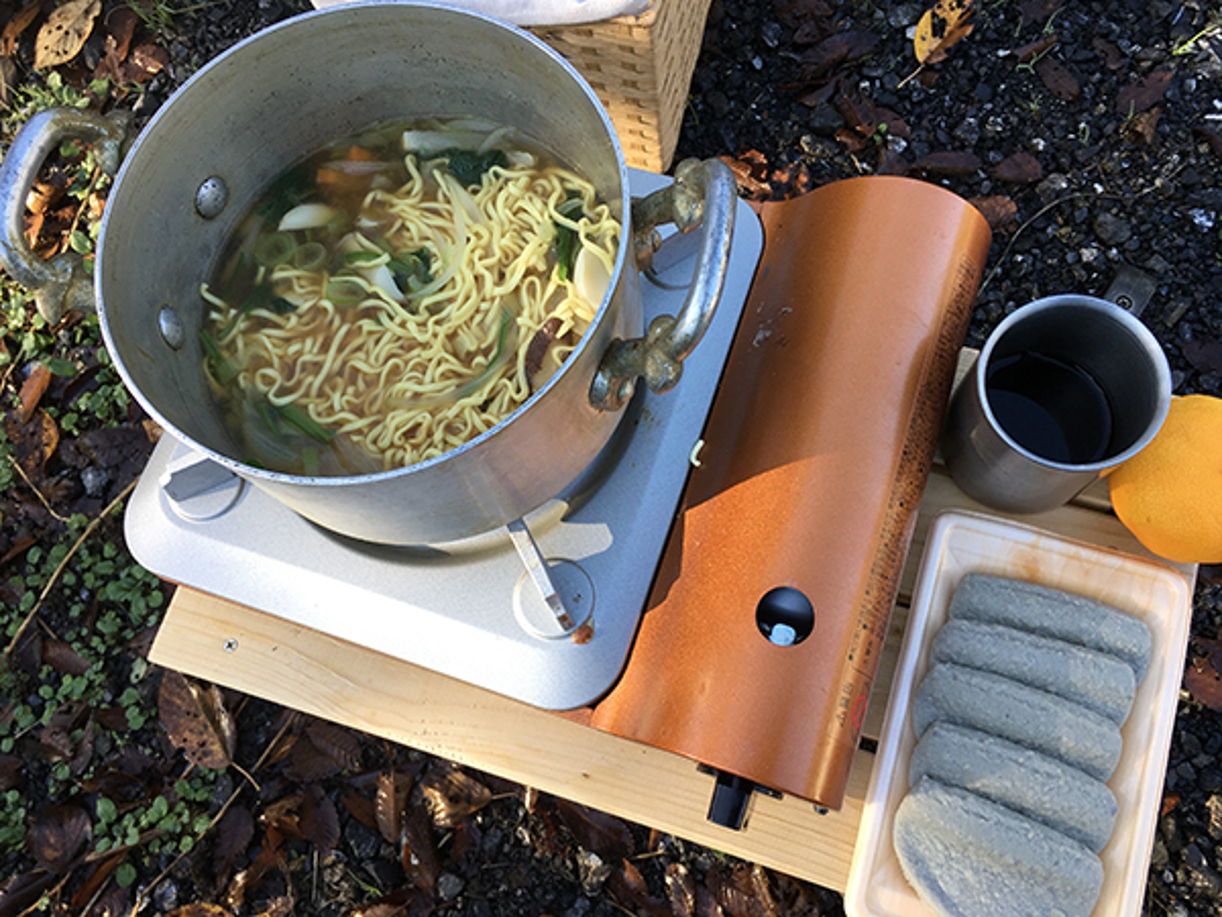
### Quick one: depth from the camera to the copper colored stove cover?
45.4 centimetres.

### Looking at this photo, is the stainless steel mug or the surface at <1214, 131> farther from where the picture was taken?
The surface at <1214, 131>.

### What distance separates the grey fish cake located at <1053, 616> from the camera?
48.6 centimetres.

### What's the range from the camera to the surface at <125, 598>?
71.5 centimetres.

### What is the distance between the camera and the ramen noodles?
47.9 centimetres.

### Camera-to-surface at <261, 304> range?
48.3 centimetres.

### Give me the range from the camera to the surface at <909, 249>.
47.3 centimetres.

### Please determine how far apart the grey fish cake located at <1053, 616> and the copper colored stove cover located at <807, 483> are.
13.3 centimetres.

